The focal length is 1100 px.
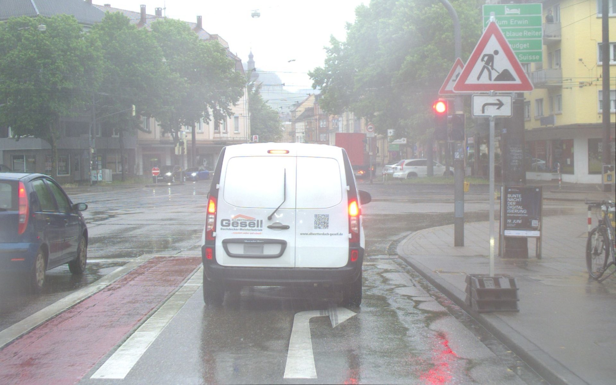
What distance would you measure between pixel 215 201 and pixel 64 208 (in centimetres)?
191

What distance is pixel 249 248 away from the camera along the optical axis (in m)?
11.4

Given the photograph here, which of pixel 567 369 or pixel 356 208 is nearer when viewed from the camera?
pixel 567 369

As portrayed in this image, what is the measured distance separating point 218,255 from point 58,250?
10.5 ft

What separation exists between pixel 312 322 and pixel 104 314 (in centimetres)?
218

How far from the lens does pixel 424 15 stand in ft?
63.0

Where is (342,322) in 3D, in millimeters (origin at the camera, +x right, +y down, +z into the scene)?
(369, 1342, 11096)

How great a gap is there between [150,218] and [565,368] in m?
4.91

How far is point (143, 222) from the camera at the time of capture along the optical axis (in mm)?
11333

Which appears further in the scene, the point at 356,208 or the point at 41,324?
the point at 356,208

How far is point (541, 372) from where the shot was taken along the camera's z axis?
8.25 m

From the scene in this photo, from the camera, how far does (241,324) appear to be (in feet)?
37.2

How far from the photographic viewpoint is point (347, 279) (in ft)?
37.2

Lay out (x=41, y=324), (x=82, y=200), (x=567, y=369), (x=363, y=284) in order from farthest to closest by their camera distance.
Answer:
(x=82, y=200)
(x=363, y=284)
(x=41, y=324)
(x=567, y=369)

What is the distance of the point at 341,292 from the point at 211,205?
1.64 metres

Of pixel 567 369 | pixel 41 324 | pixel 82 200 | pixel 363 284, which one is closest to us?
pixel 567 369

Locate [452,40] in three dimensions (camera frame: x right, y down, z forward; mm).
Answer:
(2564, -2556, 19169)

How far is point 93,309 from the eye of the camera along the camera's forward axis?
12025mm

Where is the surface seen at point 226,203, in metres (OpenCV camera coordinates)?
(-0.82, 0.15, 11.42)

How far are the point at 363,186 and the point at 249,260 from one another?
142 cm

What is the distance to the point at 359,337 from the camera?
33.7ft

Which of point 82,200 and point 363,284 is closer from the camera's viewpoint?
point 363,284

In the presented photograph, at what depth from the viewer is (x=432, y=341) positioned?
1116cm
